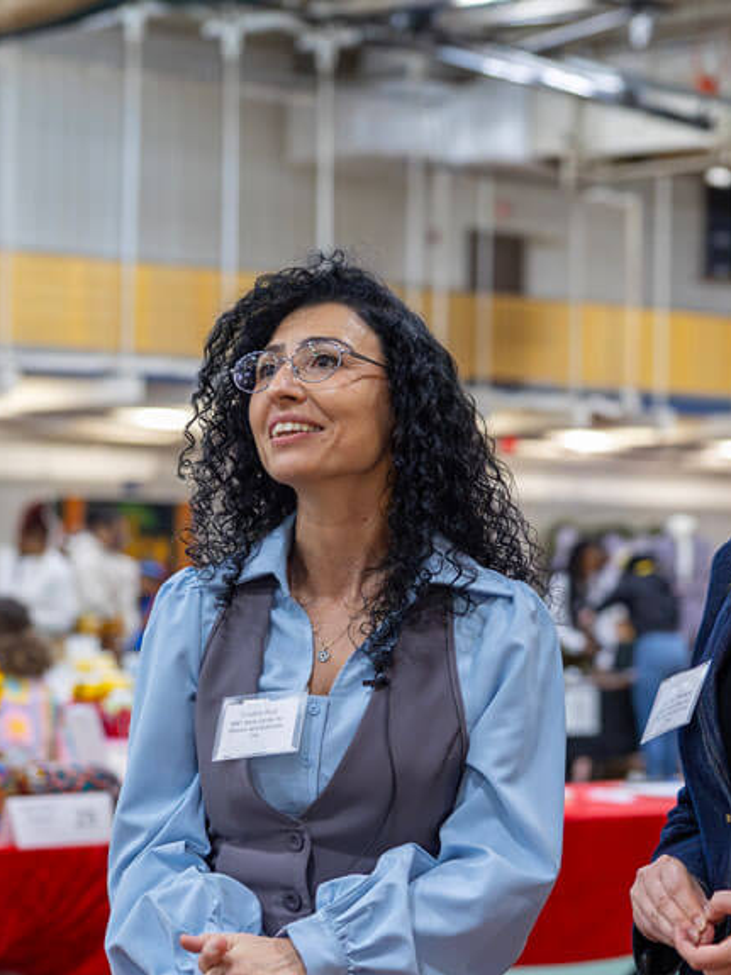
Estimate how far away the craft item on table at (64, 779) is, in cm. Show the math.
Edge pixels: (13, 777), (119, 781)
Actual size ≈ 24.1 cm
Size in pixels = √((119 - 13)² + (781 - 777)²) = 106 px
Focal length ≈ 2020 px
Depth = focal length × actual size / size in pixels = 2020 × 24.1 / 106 = 459.3 cm
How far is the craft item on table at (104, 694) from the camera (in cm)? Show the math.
Edge pixels: (106, 653), (106, 737)
Actual size ≈ 25.7 cm
Size in pixels = 737 - 653 = 84 px
Depth = focal length × actual size / size in pixels = 2020 × 25.7 / 84 = 618.0 cm
